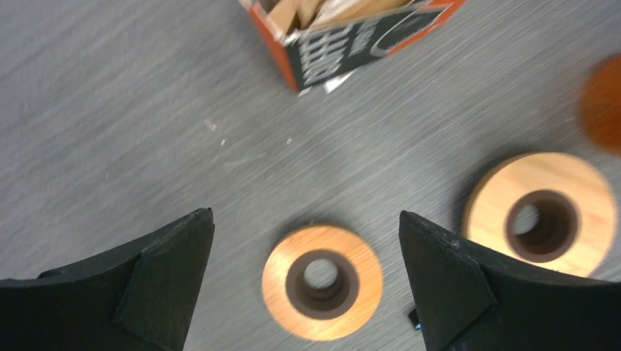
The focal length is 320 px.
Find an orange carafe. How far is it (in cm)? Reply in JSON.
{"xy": [600, 104], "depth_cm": 25.0}
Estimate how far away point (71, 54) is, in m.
0.258
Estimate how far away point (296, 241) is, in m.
0.256
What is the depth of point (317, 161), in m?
0.271
